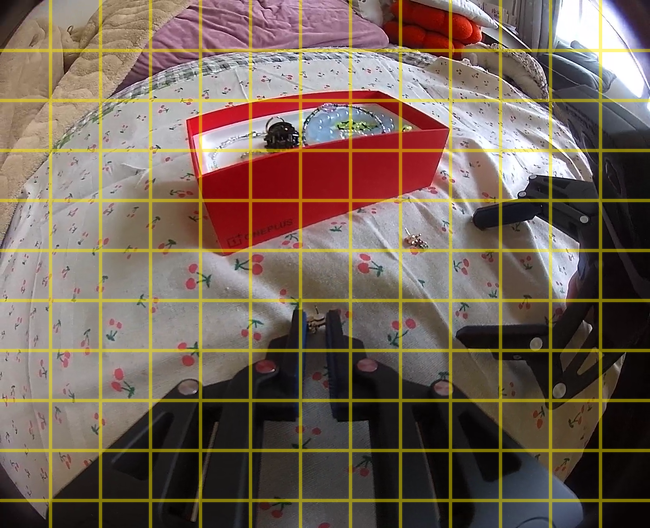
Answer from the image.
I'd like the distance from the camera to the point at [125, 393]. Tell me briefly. Close to 8.6 cm.
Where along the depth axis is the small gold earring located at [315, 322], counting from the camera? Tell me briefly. Estimated at 12.3 cm.
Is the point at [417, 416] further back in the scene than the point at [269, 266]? no
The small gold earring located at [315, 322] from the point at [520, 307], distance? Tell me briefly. Best guess: 13.8 cm.
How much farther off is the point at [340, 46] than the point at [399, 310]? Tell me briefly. Looks like 39.6 cm.
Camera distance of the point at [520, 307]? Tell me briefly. Somewhere near 12.3 cm.
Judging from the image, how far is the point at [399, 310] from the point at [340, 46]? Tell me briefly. Just about 74.0 cm.
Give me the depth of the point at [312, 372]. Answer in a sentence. Its depth is about 10.7 cm.
